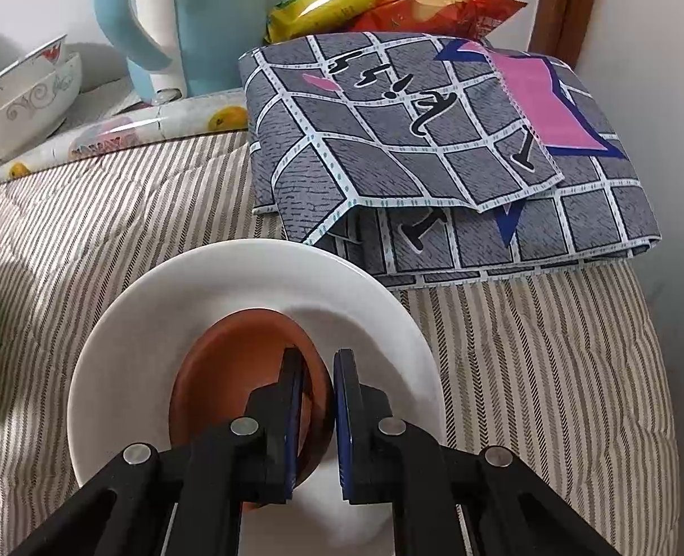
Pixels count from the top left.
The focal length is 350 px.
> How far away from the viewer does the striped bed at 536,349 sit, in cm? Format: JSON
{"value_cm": 16.2}
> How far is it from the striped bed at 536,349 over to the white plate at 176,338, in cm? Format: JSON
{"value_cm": 17.4}
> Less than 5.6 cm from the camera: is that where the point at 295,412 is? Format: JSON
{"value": false}
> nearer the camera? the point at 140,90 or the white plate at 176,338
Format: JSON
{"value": "white plate at 176,338"}
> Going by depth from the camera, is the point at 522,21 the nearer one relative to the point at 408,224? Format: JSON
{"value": false}
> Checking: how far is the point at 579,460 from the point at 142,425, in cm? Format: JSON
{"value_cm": 20.4}
